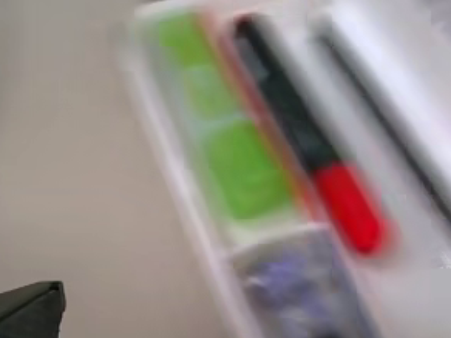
Query: Shifting the red marker at [348, 204] which way, left or right in the camera view, would widen the horizontal gap between it and the lime-green highlighter at [249, 175]?
Result: right
Query: If x increases rightward in the image, is the image x of the lime-green highlighter at [249, 175] minus the image x of the red marker at [348, 204] positive or negative?
Result: negative
